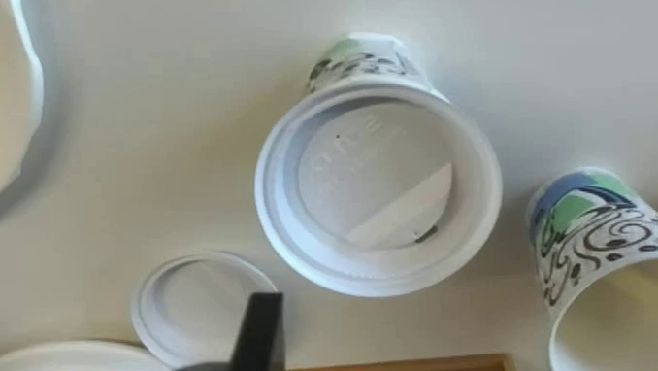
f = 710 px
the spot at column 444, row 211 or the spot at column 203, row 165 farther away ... the spot at column 203, row 165
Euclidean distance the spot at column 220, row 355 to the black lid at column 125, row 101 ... not in frame
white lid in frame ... yes
